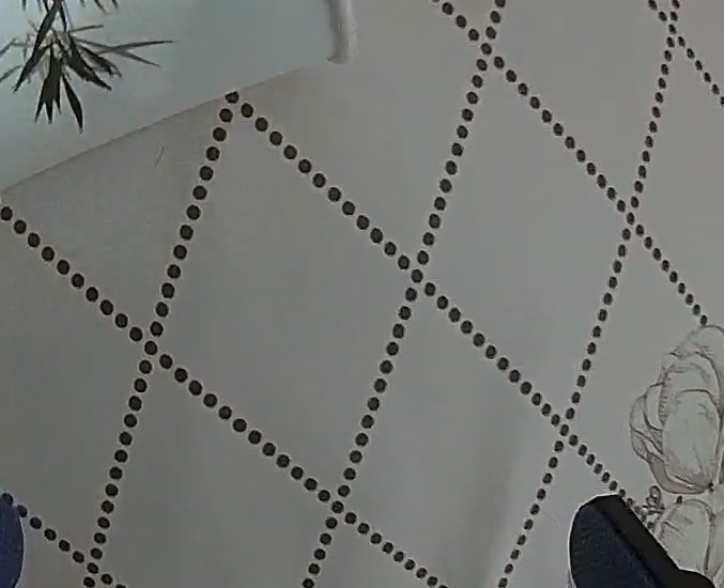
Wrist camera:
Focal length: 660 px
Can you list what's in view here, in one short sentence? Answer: A pale surface with crossing dotted lines and a flower drawing, part of a pale item with a dark leaf print, and dark pieces at the bottom edge.
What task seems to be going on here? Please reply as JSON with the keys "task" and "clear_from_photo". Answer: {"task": "unknown; nothing is visibly being held or moved", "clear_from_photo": false}
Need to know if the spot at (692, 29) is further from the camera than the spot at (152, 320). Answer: yes
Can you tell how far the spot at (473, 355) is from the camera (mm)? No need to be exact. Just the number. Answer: 178
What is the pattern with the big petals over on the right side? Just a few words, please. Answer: A line-drawn flower print
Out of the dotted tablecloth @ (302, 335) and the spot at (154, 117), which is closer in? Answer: spot at (154, 117)
